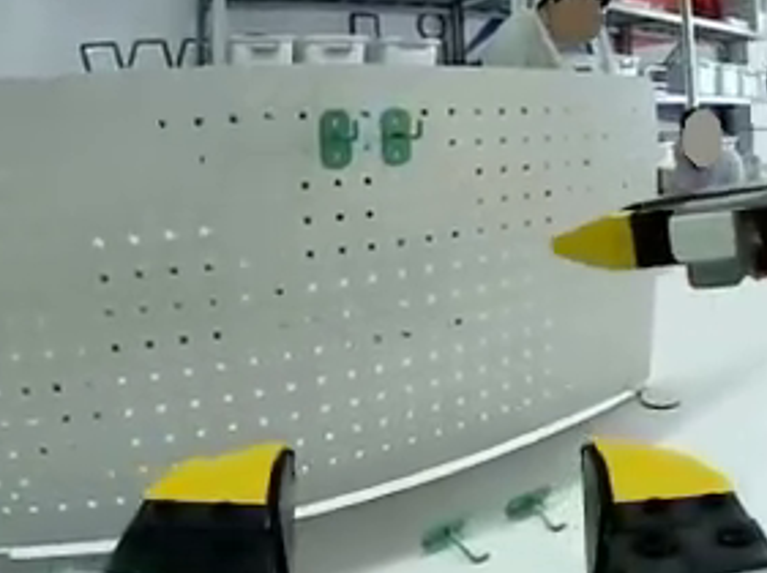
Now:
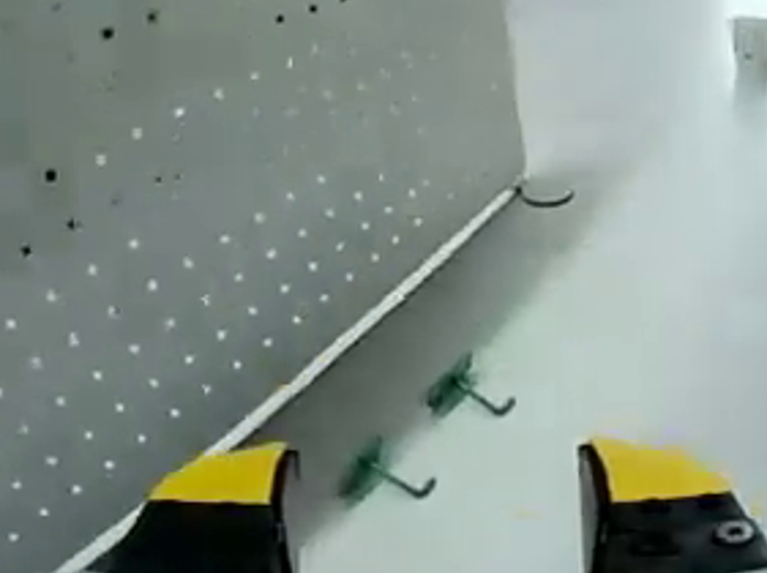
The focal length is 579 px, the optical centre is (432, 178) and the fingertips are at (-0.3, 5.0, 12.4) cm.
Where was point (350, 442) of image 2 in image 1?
[437, 522]
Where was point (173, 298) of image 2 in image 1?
[333, 393]
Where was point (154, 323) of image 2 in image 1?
[314, 404]
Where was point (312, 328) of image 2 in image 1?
[432, 446]
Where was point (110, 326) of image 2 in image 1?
[287, 394]
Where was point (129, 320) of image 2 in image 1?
[299, 396]
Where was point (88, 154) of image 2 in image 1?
[318, 284]
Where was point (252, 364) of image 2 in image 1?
[371, 457]
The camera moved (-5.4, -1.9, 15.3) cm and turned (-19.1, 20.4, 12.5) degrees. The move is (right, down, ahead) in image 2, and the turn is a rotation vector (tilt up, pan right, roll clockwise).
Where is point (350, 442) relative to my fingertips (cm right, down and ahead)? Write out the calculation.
Match in image 1: (437, 522)
Lens distortion: too large to triangulate
Depth ≈ 31.9 cm
Right of the camera ≈ -4.9 cm
Down from the camera ≈ 15.8 cm
From the fingertips = (right, down, depth) − fingertips = (-4.9, 15.8, 31.9) − (-0.3, 5.0, 12.4) = (-4.6, 10.8, 19.5) cm
Would closing now pinch that exact spot? no
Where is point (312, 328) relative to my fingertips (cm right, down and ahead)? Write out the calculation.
Match in image 1: (432, 446)
Lens distortion: too large to triangulate
Depth ≈ 37.0 cm
Right of the camera ≈ -8.0 cm
Down from the camera ≈ 10.0 cm
From the fingertips = (right, down, depth) − fingertips = (-8.0, 10.0, 37.0) − (-0.3, 5.0, 12.4) = (-7.7, 5.0, 24.6) cm
Would closing now pinch that exact spot? no
